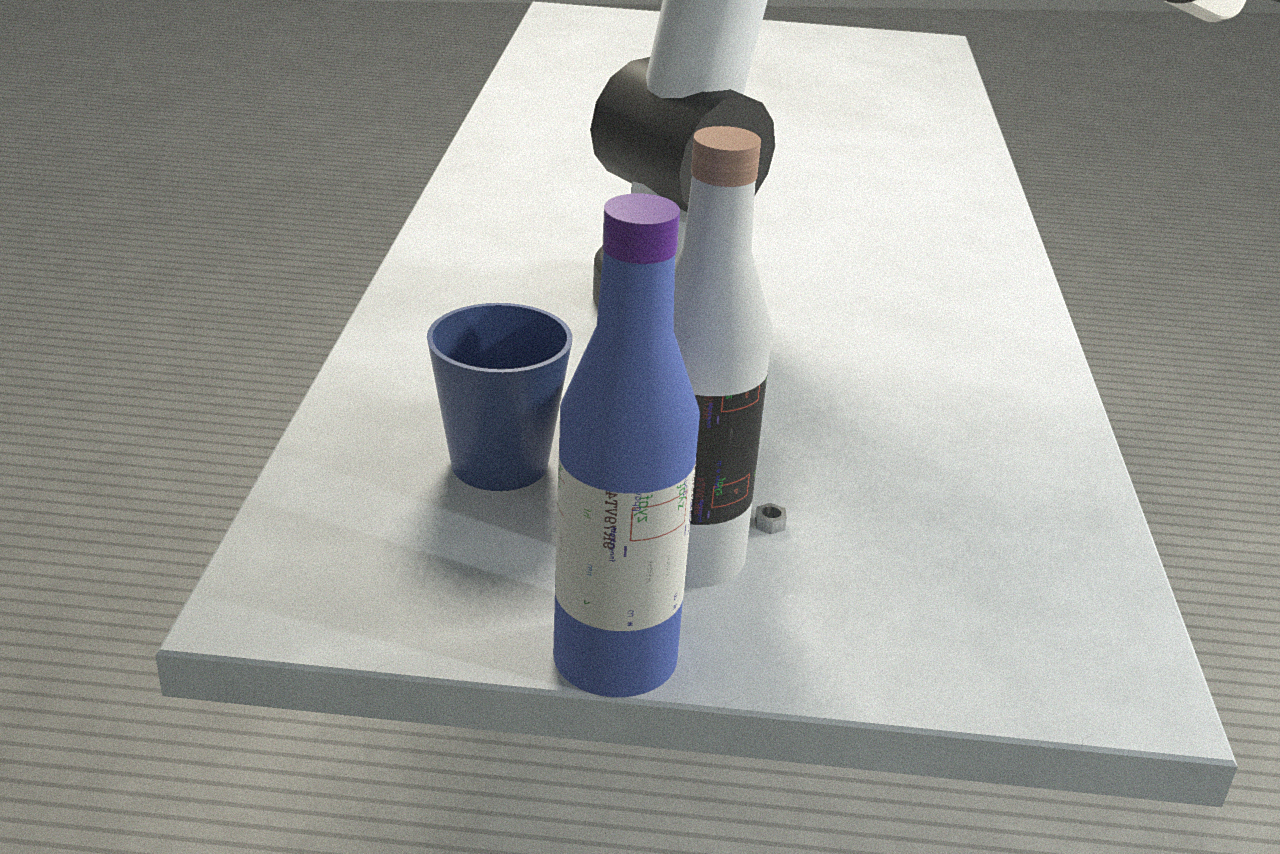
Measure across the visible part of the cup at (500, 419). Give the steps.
Real size ≈ 10.7 cm
Endpoints: (500, 303), (500, 490)
Size in pixels = 490 - 303 = 187 px
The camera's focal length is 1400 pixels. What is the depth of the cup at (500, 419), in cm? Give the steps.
Distance = focal length * real size / size in pixels = 1400 * 10.7 / 187 = 80.1 cm
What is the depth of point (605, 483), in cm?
58.7
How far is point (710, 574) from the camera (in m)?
0.718
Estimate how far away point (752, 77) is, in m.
1.434
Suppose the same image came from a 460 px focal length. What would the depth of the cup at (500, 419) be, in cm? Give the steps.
Distance = focal length * real size / size in pixels = 460 * 10.7 / 187 = 26.3 cm
